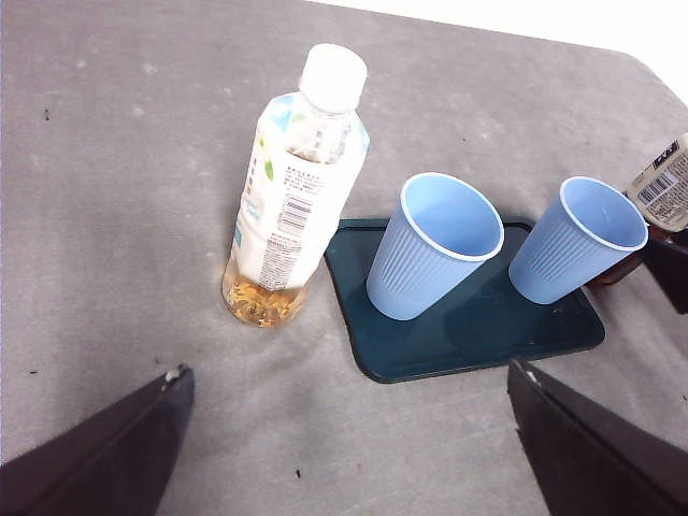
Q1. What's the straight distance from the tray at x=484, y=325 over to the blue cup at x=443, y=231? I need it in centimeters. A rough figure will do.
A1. Roughly 10 cm in a straight line.

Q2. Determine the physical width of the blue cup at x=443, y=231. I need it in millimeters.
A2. Maybe 71 mm.

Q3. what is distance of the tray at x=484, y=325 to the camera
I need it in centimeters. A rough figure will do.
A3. That's 44 cm.

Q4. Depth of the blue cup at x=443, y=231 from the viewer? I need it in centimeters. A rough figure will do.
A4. About 41 cm from the camera.

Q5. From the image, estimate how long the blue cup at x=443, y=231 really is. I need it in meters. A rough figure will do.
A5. 0.12 m.

